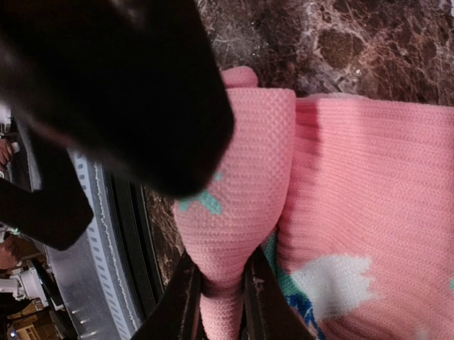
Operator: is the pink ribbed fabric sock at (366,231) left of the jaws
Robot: No
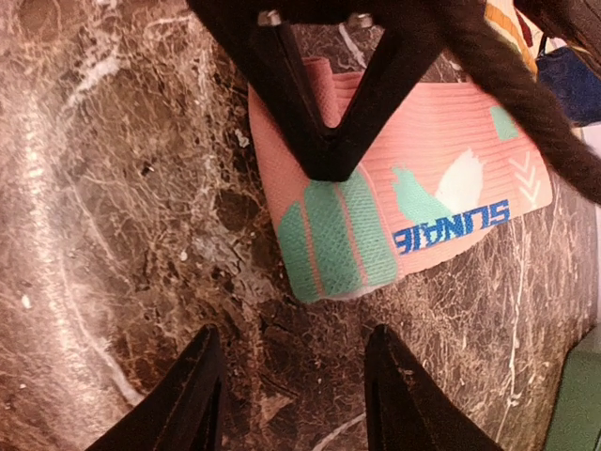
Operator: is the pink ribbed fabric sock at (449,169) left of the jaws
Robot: No
